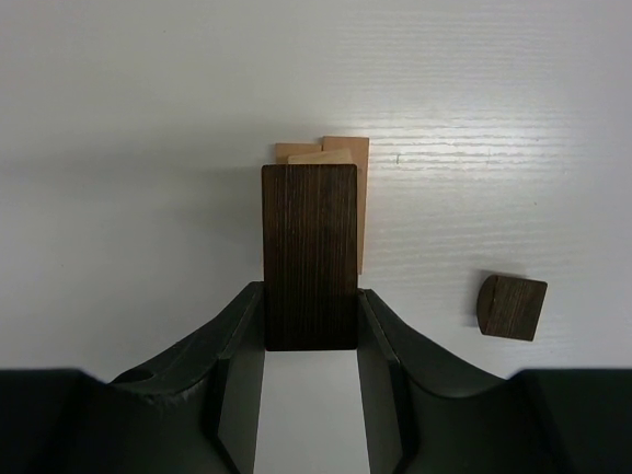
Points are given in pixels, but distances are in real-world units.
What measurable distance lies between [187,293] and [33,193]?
0.344 feet

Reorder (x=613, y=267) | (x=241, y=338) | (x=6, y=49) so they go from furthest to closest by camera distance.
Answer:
(x=613, y=267), (x=6, y=49), (x=241, y=338)

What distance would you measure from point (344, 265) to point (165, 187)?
14.9cm

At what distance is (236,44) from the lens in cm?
23.1

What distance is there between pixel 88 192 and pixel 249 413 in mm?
191

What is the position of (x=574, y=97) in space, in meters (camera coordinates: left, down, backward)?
(-0.143, -0.077, -0.236)

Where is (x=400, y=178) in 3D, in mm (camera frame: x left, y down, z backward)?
(-48, -33, -243)

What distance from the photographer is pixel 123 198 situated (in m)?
0.24

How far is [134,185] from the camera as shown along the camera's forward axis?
0.24 metres

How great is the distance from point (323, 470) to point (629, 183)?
25.2 centimetres

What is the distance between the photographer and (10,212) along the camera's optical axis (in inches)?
9.70

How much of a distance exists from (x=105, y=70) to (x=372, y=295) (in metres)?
0.20

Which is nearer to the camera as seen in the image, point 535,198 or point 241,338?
point 241,338

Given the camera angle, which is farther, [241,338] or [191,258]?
[191,258]

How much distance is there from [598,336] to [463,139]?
0.15 m

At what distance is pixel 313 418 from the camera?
268 millimetres

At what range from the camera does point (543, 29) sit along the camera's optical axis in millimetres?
230

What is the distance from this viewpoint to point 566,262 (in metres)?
0.25

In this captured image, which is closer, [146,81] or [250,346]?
[250,346]

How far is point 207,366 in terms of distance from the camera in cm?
7.9

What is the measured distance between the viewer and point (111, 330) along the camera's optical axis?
0.26 meters

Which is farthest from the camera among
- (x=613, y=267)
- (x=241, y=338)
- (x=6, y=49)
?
(x=613, y=267)

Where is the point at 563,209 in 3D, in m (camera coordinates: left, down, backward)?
(-0.143, -0.016, -0.246)
